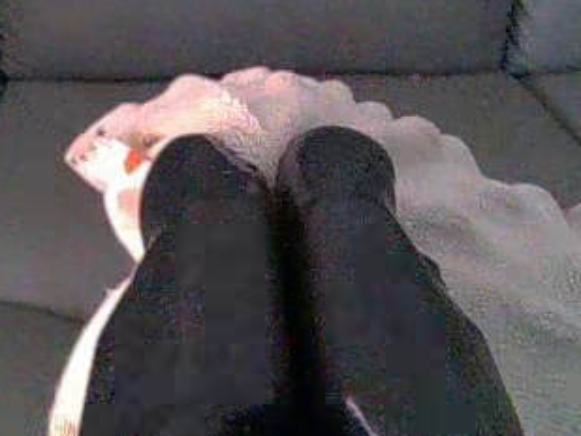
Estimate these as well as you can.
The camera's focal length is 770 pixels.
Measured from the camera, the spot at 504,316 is 10 centimetres away.
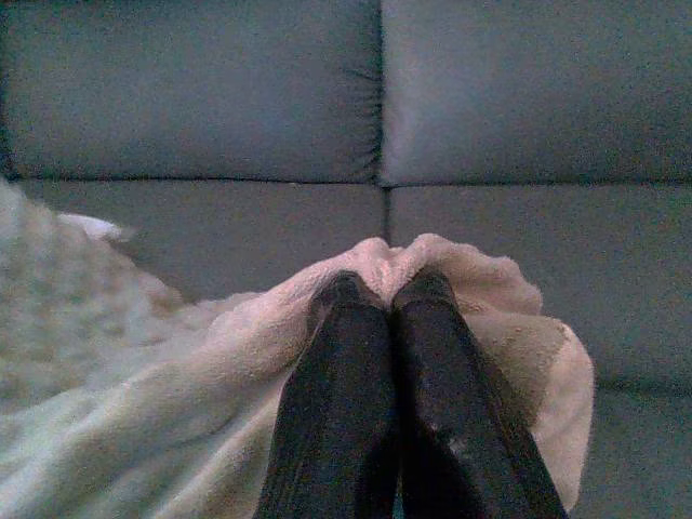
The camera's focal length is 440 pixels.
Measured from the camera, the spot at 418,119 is 58 centimetres away.
